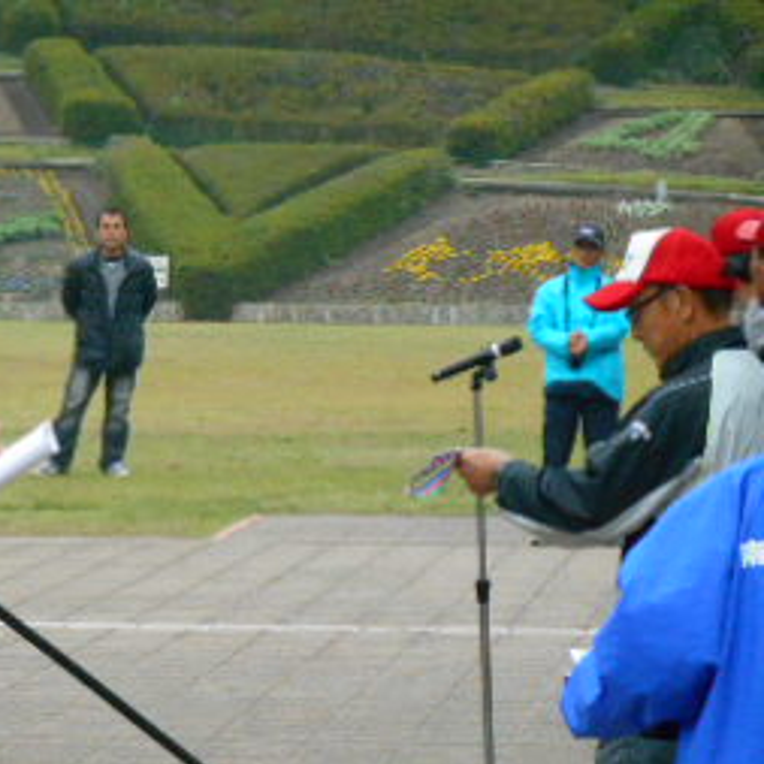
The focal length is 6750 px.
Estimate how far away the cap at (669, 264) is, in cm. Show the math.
Opposite edges: (586, 302), (732, 277)
True size ~ 27.2 cm
Apparent size = sqrt((732 - 586)**2 + (302 - 277)**2) = 148 px
Depth = focal length * true size / apparent size = 6750 * 27.2 / 148 = 1240.5 cm
